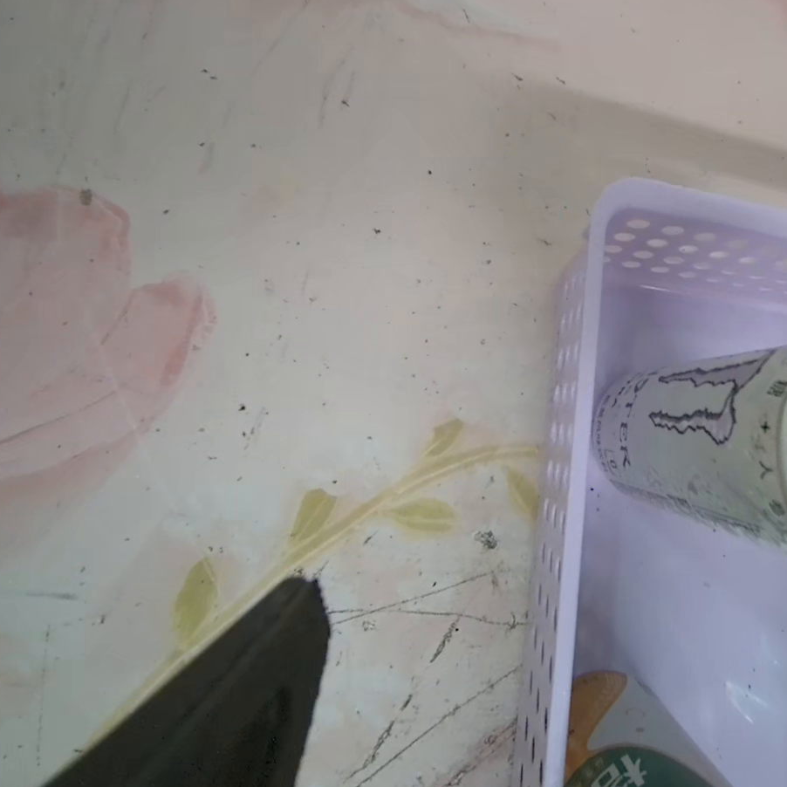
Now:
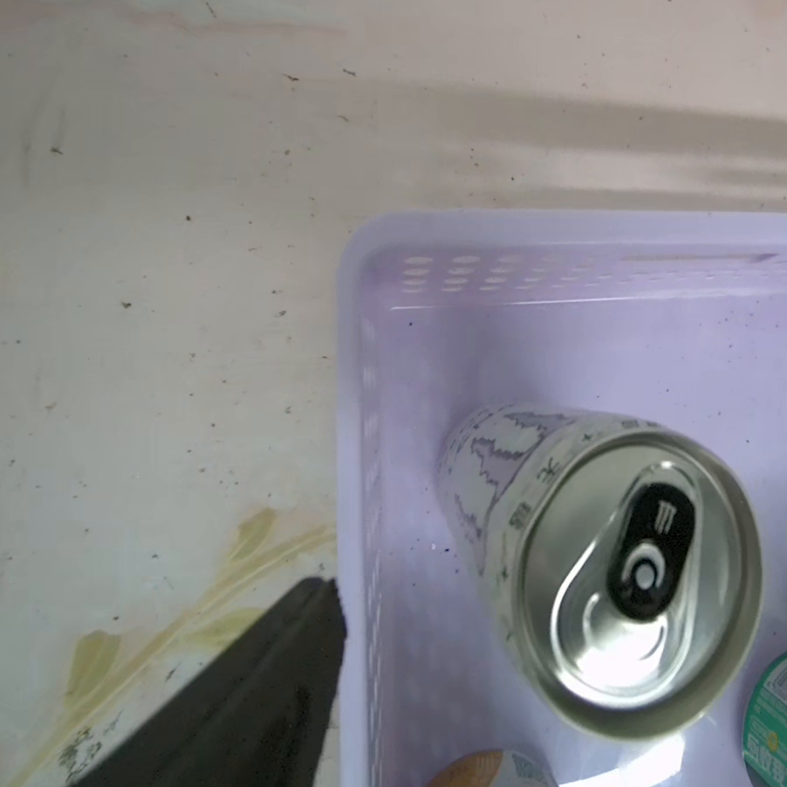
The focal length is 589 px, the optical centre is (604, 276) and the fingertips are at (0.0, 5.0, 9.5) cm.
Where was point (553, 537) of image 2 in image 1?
out of view
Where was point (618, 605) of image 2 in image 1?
out of view
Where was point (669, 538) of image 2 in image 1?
out of view
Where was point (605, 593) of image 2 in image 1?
out of view
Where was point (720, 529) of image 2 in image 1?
out of view
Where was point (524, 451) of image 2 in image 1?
[757, 358]
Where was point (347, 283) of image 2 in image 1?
[599, 226]
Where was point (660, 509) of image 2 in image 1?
out of view
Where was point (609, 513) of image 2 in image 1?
out of view
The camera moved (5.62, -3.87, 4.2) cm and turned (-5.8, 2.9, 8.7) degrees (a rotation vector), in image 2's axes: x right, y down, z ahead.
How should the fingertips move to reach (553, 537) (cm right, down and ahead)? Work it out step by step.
Same point in image 1: out of view, so can't triangulate
Depth ≈ 11.4 cm
Right of the camera ≈ -1.0 cm
Down from the camera ≈ 4.7 cm
From the fingertips = (right, down, depth) - fingertips = (-1.0, 4.7, 11.4) - (0.0, 5.0, 9.5) = (-1.0, -0.3, 1.9) cm
Between the fingers? no
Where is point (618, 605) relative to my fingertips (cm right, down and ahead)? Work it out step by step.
Same point in image 1: out of view, so can't triangulate
Depth ≈ 11.5 cm
Right of the camera ≈ 0.3 cm
Down from the camera ≈ 6.0 cm
From the fingertips = (right, down, depth) - fingertips = (0.3, 6.0, 11.5) - (0.0, 5.0, 9.5) = (0.3, 1.0, 2.0) cm
Between the fingers? maybe
